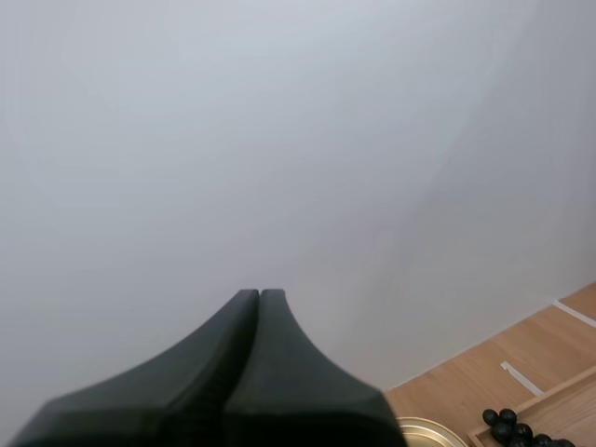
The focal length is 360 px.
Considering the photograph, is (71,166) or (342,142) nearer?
(71,166)

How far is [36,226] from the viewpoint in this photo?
43.8 cm

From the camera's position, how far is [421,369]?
642mm

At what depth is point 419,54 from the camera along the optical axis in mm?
496

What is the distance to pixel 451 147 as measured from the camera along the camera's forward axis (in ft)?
1.782

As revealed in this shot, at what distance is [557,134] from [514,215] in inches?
5.68

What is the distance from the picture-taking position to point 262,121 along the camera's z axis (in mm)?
470

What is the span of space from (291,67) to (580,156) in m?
0.506

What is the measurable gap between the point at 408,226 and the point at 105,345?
473mm

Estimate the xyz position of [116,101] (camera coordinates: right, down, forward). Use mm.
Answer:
(-222, -144, 424)

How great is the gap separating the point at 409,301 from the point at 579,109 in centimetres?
41.3

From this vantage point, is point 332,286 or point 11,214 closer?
point 11,214

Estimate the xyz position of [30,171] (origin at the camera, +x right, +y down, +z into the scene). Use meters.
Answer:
(-0.322, -0.060, 0.421)

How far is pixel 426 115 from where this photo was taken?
521 millimetres

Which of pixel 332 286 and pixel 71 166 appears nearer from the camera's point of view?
pixel 71 166

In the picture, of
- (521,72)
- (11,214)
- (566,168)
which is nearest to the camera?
(11,214)

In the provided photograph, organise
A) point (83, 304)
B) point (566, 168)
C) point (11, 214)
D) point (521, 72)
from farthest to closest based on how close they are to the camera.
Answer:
point (566, 168) > point (521, 72) > point (83, 304) > point (11, 214)

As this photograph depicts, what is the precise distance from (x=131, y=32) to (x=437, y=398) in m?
0.677

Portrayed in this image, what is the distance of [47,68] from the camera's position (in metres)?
0.399

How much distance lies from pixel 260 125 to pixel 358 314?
0.329 m

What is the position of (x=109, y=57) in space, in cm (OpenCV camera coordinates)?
(-22.4, -19.0, 41.1)

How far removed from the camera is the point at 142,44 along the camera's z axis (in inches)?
16.38

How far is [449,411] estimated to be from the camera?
558 millimetres
